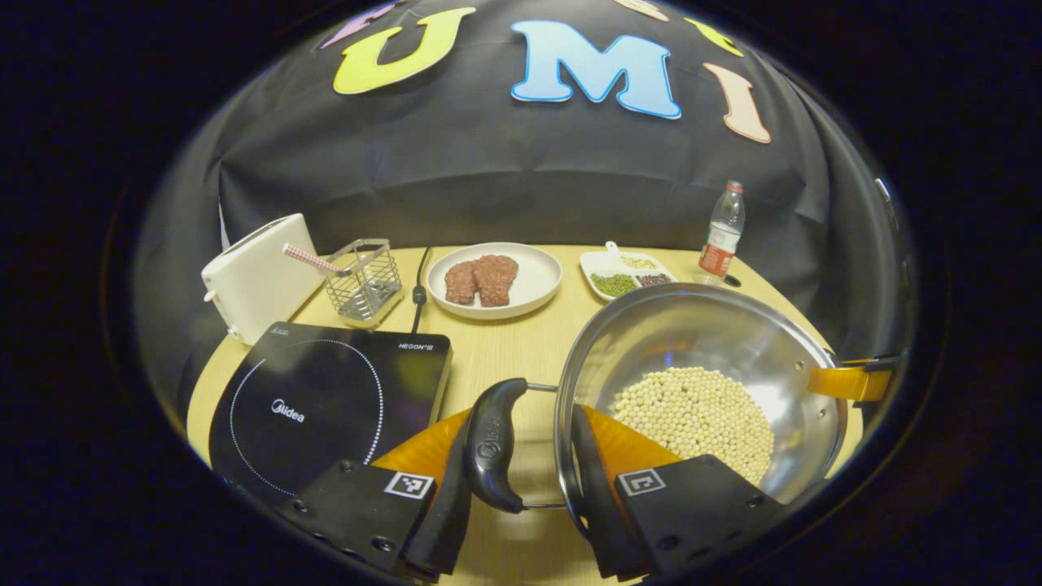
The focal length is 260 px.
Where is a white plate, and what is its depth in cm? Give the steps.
Pixel: (537, 282)
Edges: (426, 281), (559, 281)
Apparent size = 559 - 426 = 133 px
Physical size ≈ 21.5 cm
Depth = focal length × physical size / apparent size = 260 × 21.5 / 133 = 42.0 cm
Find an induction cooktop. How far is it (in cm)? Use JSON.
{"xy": [334, 389], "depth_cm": 17.6}
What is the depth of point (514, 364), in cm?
28.4
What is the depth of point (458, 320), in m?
0.350
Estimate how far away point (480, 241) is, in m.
0.559
